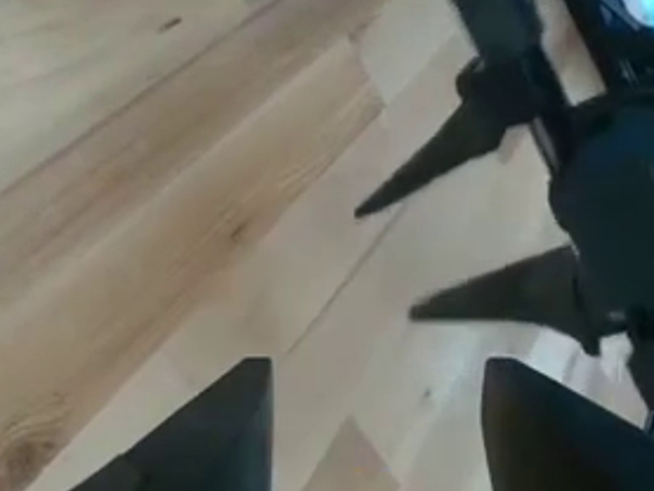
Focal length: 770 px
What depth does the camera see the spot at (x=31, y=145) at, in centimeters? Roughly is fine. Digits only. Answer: 26
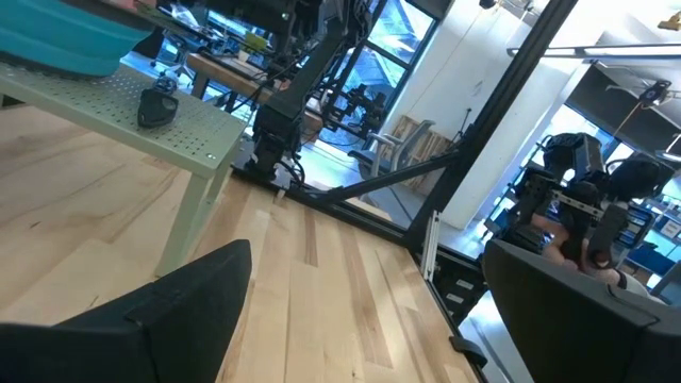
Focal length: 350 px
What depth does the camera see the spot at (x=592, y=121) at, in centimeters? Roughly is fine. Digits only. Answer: 441
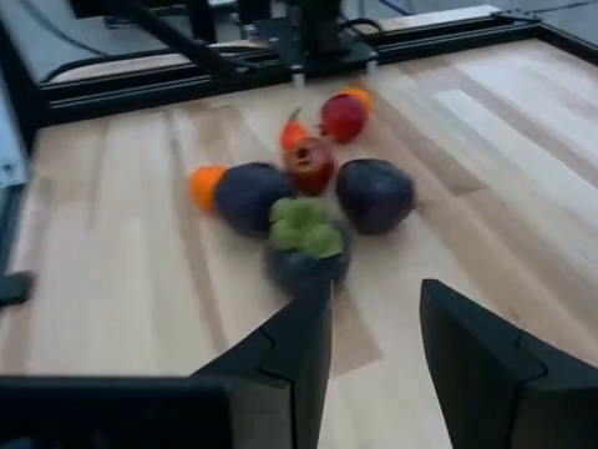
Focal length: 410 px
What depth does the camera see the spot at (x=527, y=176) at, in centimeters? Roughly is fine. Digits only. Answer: 37
